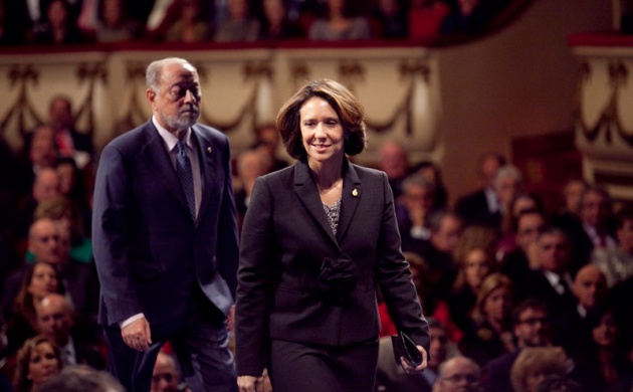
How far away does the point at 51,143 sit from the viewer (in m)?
18.4

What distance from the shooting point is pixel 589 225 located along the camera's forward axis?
16.0 meters

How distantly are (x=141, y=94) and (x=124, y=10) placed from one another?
0.89 metres

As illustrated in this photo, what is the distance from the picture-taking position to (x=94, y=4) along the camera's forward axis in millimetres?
22922

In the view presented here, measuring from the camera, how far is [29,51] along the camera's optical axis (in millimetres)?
21297

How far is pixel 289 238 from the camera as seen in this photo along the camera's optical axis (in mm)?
8062

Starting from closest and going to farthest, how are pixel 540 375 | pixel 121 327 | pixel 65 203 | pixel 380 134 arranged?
pixel 121 327
pixel 540 375
pixel 65 203
pixel 380 134

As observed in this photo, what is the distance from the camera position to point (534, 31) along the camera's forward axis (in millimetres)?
20375

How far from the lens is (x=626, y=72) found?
1770 centimetres

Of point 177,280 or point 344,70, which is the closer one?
point 177,280

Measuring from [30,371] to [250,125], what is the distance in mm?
8571

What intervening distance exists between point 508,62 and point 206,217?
35.8 feet

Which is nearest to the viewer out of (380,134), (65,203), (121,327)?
(121,327)

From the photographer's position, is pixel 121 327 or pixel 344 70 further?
pixel 344 70

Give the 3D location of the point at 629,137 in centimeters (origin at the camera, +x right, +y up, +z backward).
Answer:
(212, 40, -1781)

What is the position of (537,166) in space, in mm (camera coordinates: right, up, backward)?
(1649, 222, -19656)

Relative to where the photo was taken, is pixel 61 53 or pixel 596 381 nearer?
pixel 596 381

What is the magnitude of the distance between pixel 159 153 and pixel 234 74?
11.2 m

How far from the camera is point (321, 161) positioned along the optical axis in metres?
8.12

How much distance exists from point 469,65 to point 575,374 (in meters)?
7.15

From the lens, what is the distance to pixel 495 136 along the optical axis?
2027 cm

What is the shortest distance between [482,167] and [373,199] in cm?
1013

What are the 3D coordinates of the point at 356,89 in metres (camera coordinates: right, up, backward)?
(0.30, 0.80, -19.87)
